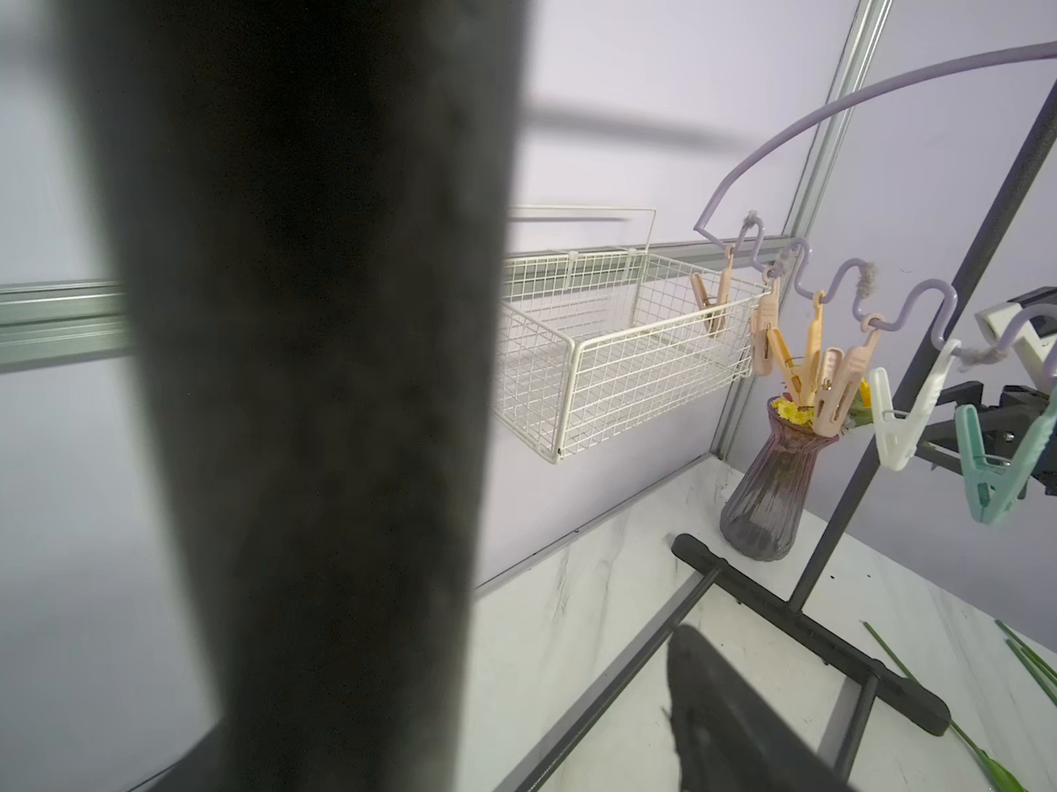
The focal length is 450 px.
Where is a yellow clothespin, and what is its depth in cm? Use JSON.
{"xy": [808, 371], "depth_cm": 55.9}
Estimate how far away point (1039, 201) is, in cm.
56.0
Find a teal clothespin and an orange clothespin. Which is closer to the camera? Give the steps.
Teal clothespin: pixel (991, 482), depth ~ 35.0 cm
Orange clothespin: pixel (764, 318), depth ~ 40.5 cm
Depths: 35.0 < 40.5
Answer: teal clothespin
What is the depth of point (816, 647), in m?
0.541
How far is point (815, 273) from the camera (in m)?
0.759
